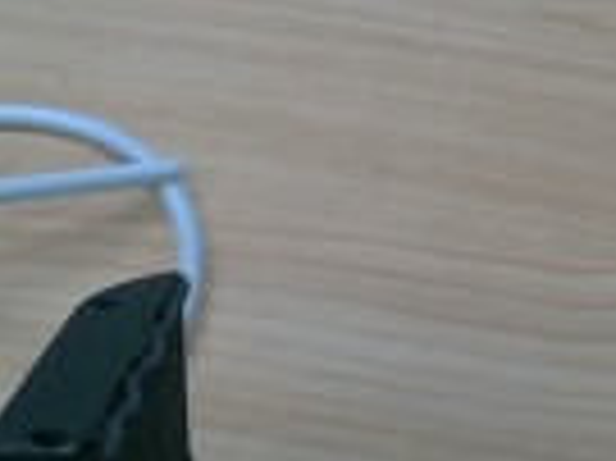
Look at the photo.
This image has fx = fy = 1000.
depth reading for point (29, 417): 0.074 m
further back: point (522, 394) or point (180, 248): Point (180, 248)
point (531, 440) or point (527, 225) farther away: Point (527, 225)
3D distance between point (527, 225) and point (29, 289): 0.112 m
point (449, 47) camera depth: 0.271 m
